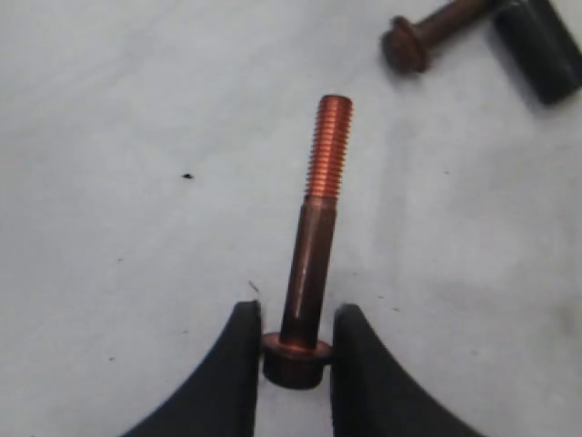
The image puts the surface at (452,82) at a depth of 16 cm.
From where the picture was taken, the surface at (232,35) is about 16 cm away.
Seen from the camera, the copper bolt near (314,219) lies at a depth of 10 cm.
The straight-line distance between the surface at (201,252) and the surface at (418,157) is 9 cm.
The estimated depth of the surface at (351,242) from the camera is 17 cm.
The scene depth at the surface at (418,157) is 16 cm.
